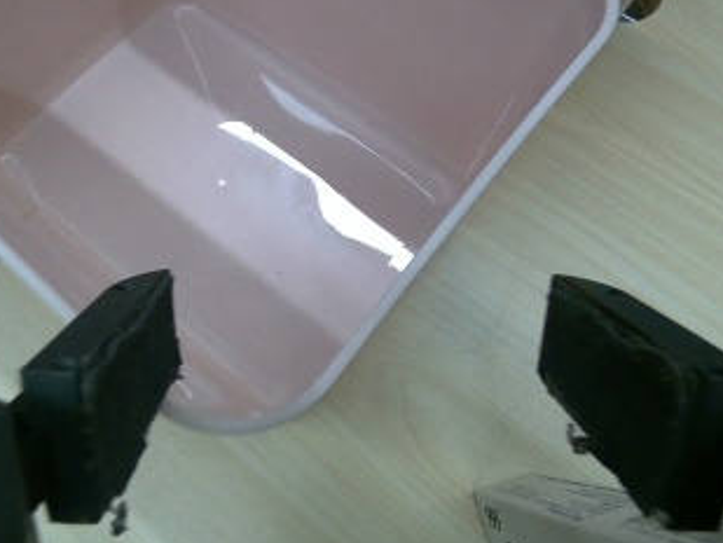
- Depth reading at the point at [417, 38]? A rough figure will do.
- About 207 millimetres.
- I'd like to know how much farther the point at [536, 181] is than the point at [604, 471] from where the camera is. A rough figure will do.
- Depth difference is 39 millimetres.
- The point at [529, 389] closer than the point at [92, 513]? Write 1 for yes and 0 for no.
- 0
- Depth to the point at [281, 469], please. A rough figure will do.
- Its depth is about 213 millimetres.
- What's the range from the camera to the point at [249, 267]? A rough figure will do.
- Roughly 236 millimetres.
